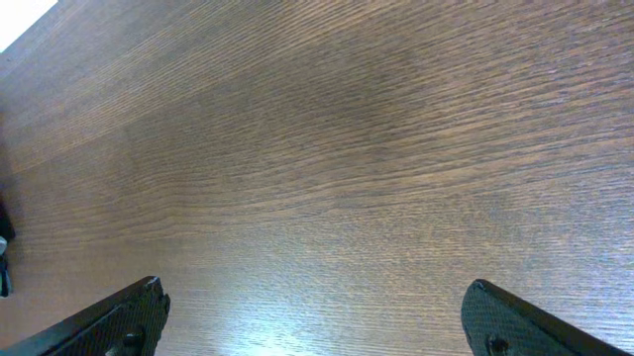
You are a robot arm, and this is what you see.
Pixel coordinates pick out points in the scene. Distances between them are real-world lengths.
the spot at (558, 116) to the spot at (203, 315) straight line: 27.2 cm.
the spot at (253, 177) camera range: 22.6 cm.
which nearer the spot at (558, 116) vs the spot at (452, 275): The spot at (558, 116).
distance from camera to the spot at (501, 150): 15.4 cm.
the spot at (613, 131) camera range: 13.4 cm.
